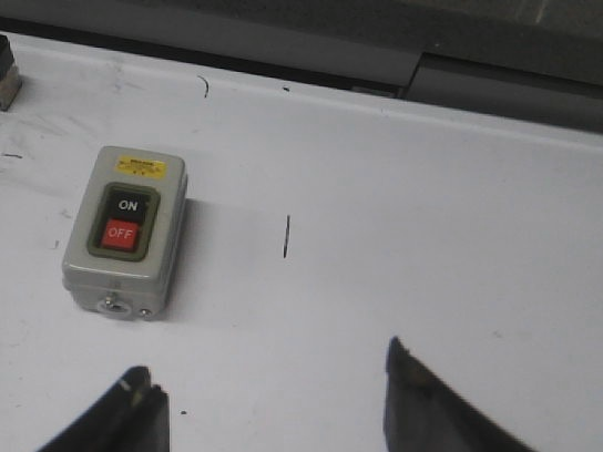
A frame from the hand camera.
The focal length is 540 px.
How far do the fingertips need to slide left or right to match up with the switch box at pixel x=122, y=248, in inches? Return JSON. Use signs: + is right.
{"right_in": -3.3}

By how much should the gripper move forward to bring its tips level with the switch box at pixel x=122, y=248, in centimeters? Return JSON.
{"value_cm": 19.1}

